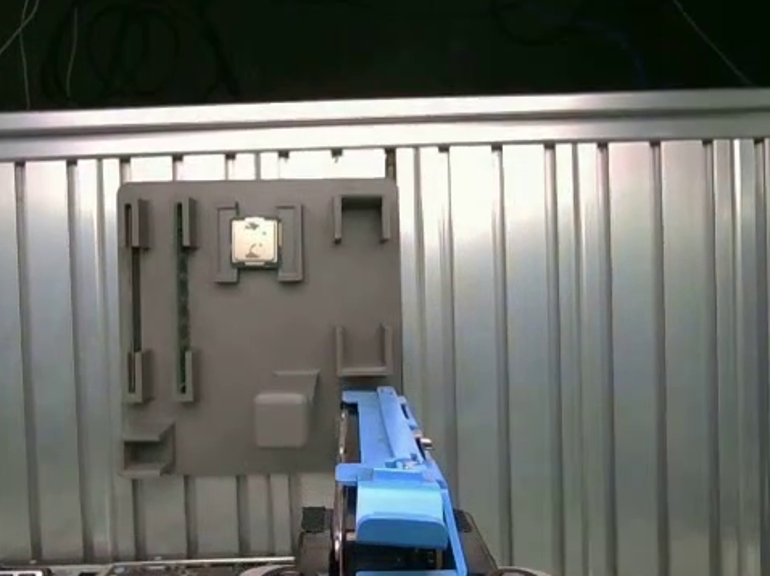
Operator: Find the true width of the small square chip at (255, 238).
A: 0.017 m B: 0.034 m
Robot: B
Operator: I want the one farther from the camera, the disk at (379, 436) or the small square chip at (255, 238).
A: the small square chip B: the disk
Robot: A
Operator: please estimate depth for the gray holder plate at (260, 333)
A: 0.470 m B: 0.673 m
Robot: A
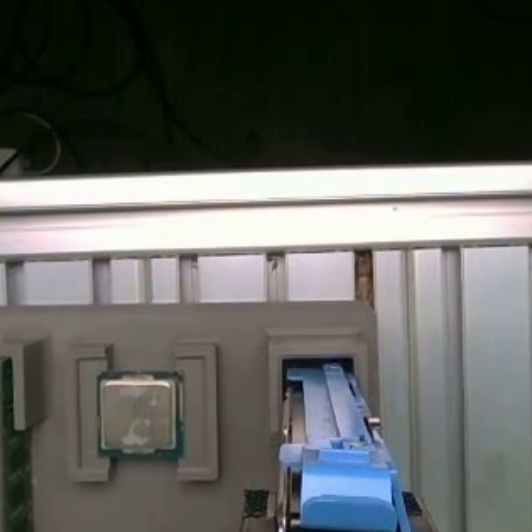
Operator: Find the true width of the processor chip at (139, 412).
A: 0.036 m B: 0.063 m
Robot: A
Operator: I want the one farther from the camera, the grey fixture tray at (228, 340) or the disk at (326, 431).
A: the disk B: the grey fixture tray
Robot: B
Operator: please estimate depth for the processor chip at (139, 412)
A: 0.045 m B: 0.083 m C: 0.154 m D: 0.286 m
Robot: D
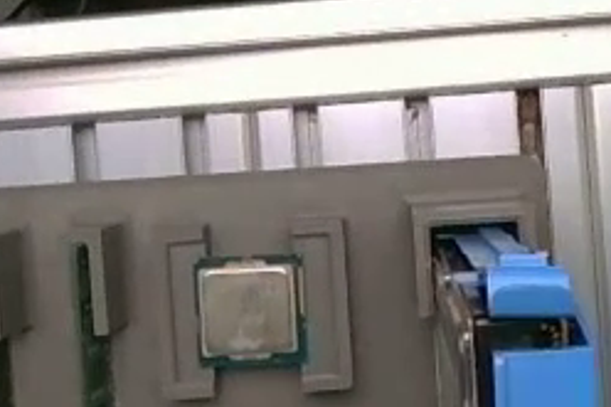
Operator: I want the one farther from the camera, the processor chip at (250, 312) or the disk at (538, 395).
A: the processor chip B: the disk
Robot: A
